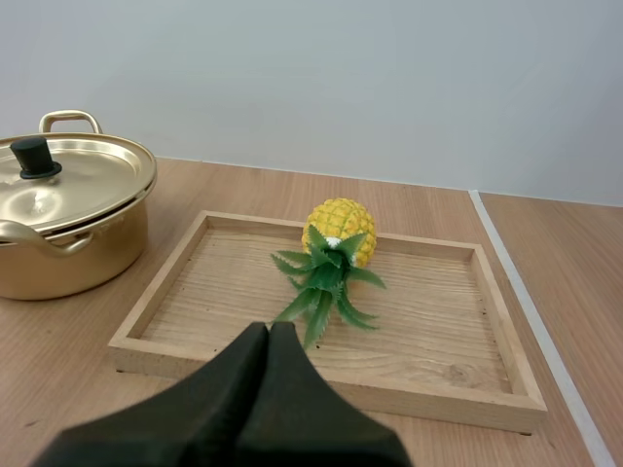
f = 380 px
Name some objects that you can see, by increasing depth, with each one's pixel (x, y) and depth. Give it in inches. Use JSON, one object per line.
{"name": "gold metal pot", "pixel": [73, 215], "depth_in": 9.9}
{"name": "wooden tray", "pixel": [447, 346], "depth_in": 10.4}
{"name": "yellow toy pineapple", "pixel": [339, 237], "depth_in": 10.8}

